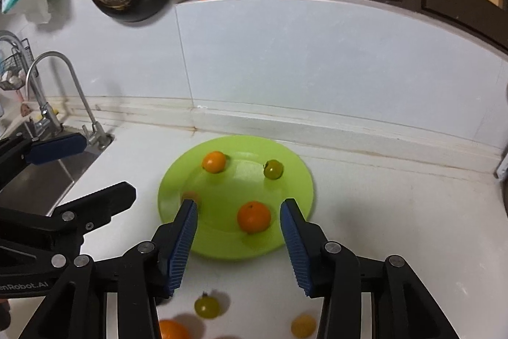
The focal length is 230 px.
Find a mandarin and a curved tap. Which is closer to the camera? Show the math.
Mandarin: pixel (254, 216), depth ≈ 25.0 cm
Curved tap: pixel (80, 92), depth ≈ 37.6 cm
Depths: 25.0 < 37.6
Answer: mandarin
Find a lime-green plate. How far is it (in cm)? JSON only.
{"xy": [296, 185], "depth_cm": 30.4}
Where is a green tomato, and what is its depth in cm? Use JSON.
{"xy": [273, 169], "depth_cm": 31.7}
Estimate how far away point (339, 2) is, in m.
0.238
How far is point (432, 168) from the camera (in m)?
0.307
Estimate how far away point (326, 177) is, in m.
0.328
